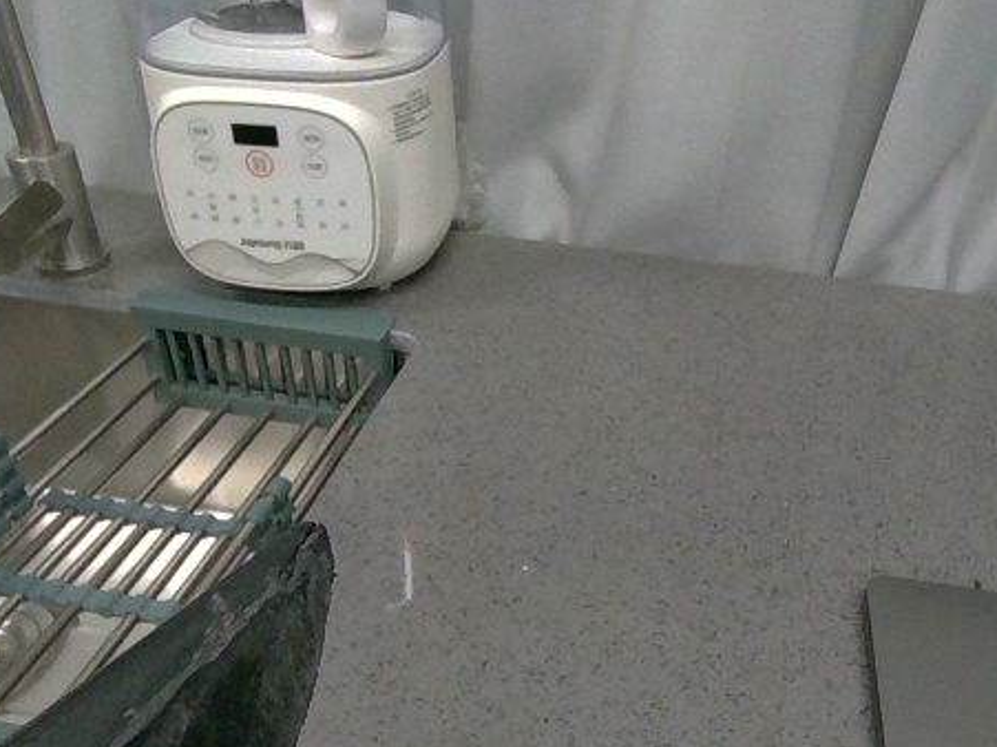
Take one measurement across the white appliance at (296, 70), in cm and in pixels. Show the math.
Physical size ≈ 19.9 cm
Edge pixels: (145, 84), (447, 58)
Size in the image = √((447 - 145)² + (84 - 58)²) = 303 px
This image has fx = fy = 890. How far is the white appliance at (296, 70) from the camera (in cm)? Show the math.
Depth = focal length · physical size / size in the image = 890 · 19.9 / 303 = 58.5 cm
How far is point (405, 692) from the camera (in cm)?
37.6
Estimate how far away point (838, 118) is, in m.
0.666
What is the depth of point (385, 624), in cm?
40.7
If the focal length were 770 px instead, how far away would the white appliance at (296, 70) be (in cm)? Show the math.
Depth = focal length · physical size / size in the image = 770 · 19.9 / 303 = 50.6 cm
